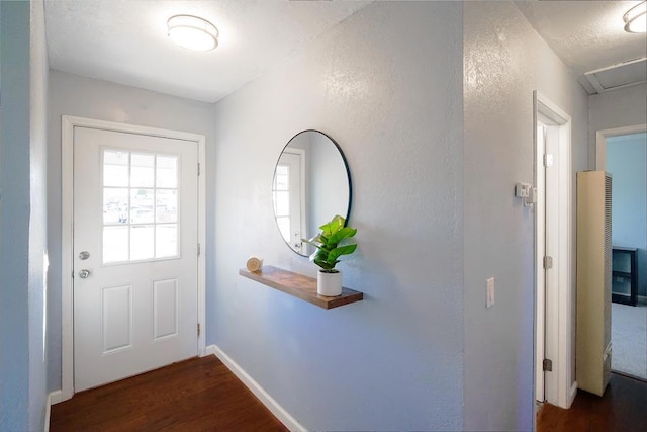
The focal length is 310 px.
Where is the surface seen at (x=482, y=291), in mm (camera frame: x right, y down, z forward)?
(645, 307, 1258)

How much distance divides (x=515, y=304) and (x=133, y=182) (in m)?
2.74

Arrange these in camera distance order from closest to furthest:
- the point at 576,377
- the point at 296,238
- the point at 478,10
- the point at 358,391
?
the point at 478,10 → the point at 358,391 → the point at 296,238 → the point at 576,377

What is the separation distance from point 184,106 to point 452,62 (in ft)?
7.74

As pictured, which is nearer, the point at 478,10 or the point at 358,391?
the point at 478,10

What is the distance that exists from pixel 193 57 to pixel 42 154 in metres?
1.04

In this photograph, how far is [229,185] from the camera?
104 inches

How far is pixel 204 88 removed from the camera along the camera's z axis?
99.7 inches

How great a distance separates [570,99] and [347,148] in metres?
1.75

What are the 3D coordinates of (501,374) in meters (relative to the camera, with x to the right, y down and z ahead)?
(0.81, 0.72, 1.41)

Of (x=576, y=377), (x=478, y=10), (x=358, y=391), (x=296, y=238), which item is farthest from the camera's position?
(x=576, y=377)

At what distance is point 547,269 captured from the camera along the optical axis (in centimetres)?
220

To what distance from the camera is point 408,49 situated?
1.30 metres

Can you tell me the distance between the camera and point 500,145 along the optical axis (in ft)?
4.53

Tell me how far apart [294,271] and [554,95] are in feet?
6.32

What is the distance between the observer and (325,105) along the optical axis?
67.6 inches

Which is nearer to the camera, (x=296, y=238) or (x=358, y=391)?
(x=358, y=391)

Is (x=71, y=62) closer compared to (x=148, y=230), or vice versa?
(x=71, y=62)

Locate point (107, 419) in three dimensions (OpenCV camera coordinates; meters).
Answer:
(-1.41, 1.33, 2.03)

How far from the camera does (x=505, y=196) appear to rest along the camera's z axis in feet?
4.67

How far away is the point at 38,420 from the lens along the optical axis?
122 centimetres

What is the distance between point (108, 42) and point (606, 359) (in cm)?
401

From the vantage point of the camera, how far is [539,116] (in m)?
1.93
